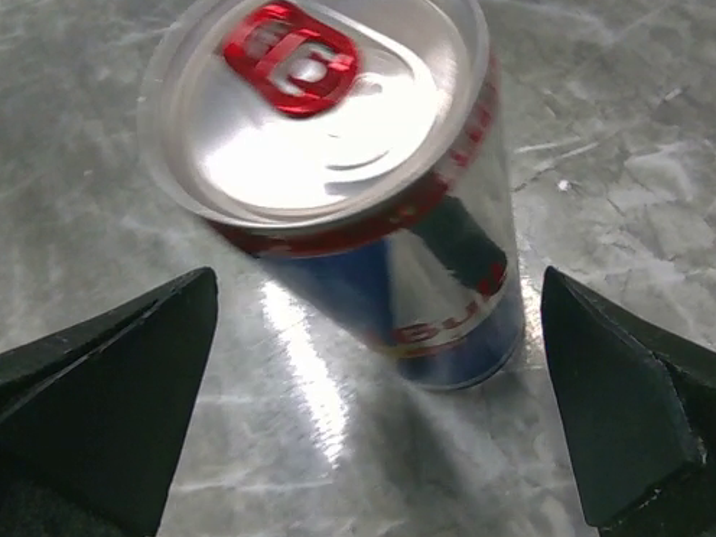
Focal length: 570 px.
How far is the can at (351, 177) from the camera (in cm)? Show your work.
Real size ≈ 5.0 cm
Opposite edges: (275, 276), (481, 12)
Size in the image = √((481 - 275)² + (276 - 12)²) = 335 px
Distance from the camera = focal length × real size / size in the image = 570 × 5.0 / 335 = 8.5 cm
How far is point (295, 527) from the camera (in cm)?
18.1
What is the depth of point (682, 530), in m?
0.075
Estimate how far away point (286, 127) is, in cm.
8.1
